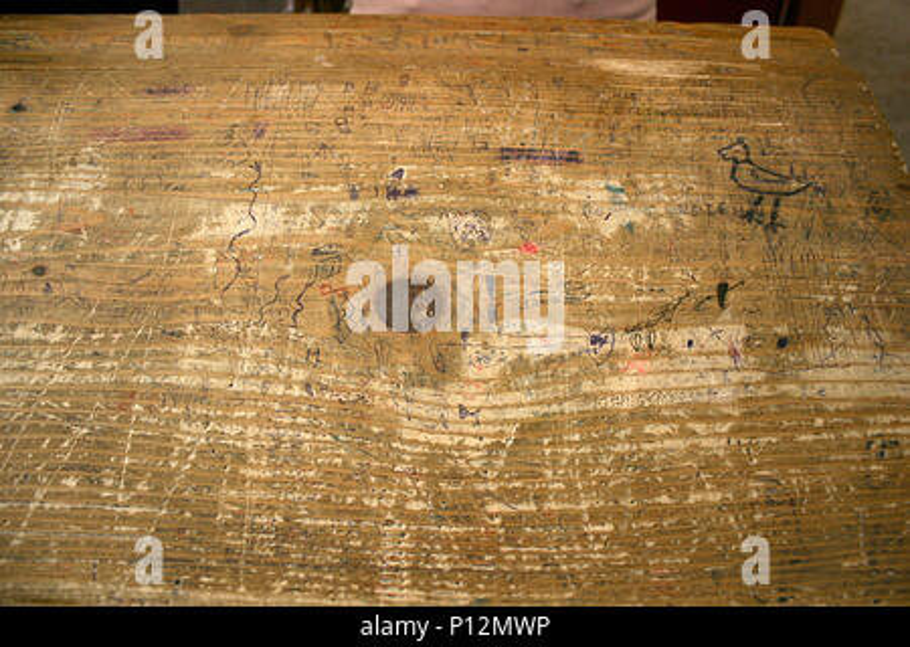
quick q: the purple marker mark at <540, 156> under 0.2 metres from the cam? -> no
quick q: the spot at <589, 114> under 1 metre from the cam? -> yes
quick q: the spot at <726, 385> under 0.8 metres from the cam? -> yes
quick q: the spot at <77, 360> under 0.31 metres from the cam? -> no
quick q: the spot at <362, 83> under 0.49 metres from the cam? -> no
